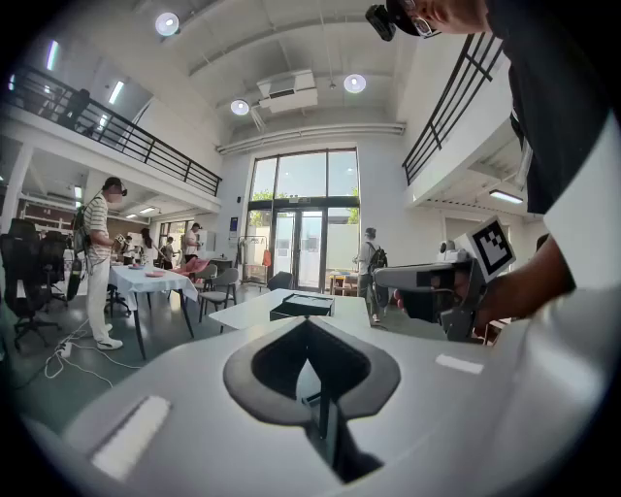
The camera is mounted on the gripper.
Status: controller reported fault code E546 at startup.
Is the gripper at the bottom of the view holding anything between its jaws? No, the gripper doesn't appear to be holding anything.
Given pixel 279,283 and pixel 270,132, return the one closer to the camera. Pixel 279,283
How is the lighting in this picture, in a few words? Bright, with daylight and ceiling lamps
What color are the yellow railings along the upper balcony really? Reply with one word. Black
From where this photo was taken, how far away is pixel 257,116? 3.57m
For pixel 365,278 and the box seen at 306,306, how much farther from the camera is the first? 1.83m
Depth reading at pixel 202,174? 3.72m
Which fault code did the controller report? The controller reported fault code E546.
